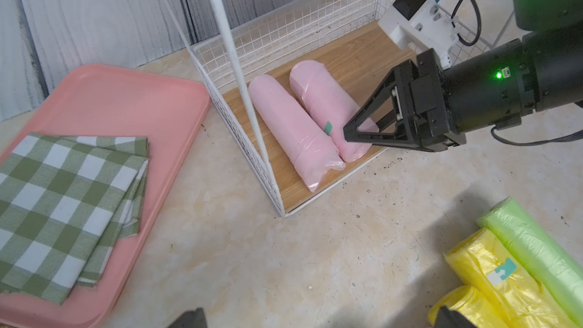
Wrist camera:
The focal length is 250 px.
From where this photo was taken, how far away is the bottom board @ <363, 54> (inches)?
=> 15.0 in from the camera.
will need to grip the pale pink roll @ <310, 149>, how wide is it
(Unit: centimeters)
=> Close to 4.3 cm.
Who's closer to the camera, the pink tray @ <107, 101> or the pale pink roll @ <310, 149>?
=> Closer: the pale pink roll
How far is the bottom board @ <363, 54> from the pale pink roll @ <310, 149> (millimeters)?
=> roughly 205 mm
